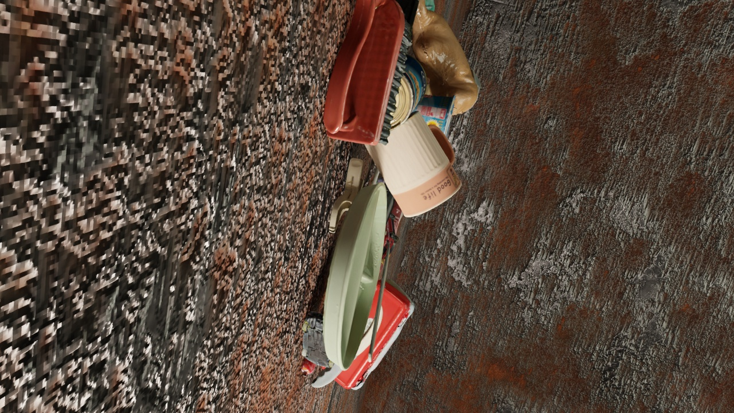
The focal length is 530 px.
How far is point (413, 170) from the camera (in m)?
0.62
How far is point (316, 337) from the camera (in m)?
0.69
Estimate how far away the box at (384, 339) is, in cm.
92.4
